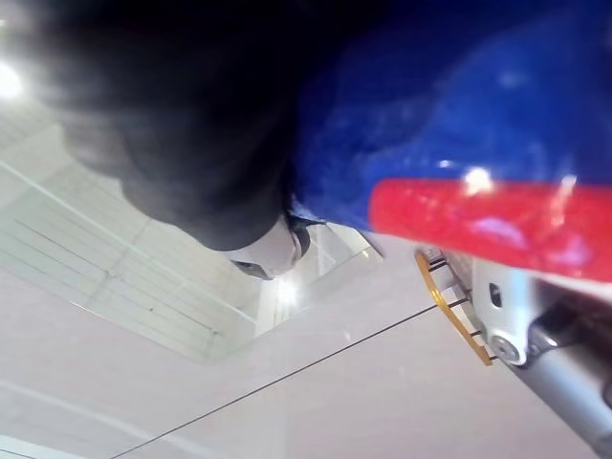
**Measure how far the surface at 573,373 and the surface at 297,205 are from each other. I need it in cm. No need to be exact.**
12 cm

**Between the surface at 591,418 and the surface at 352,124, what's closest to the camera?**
The surface at 352,124

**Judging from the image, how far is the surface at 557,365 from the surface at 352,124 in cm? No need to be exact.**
12 cm

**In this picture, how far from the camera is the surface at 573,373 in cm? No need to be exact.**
10 cm

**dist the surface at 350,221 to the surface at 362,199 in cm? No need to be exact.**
1 cm

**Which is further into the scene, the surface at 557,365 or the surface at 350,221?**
The surface at 557,365

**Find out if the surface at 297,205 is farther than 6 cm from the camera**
Yes

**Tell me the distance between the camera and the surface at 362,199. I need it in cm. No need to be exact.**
7 cm

